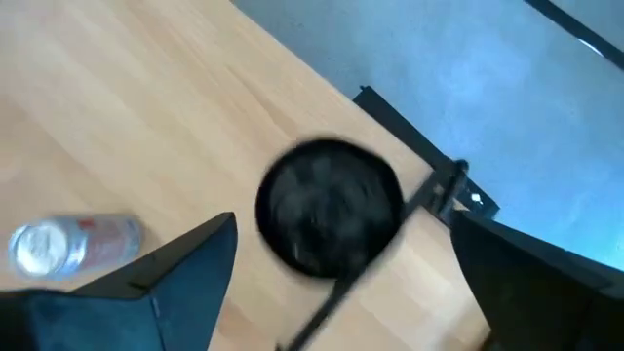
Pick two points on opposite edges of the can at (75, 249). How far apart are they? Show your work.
Actual size ~ 5.5 cm
Edge pixels: (75, 215), (76, 273)
Size in the image = sqrt((76 - 75)**2 + (273 - 215)**2) = 58 px
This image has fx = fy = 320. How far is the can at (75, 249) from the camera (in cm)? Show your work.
Distance = focal length * actual size / size in the image = 320 * 5.5 / 58 = 30.3 cm
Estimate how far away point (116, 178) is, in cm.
32.6
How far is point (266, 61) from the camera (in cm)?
28.4
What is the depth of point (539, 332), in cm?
7.1
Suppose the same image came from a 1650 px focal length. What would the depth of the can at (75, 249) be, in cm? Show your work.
Distance = focal length * actual size / size in the image = 1650 * 5.5 / 58 = 156.5 cm
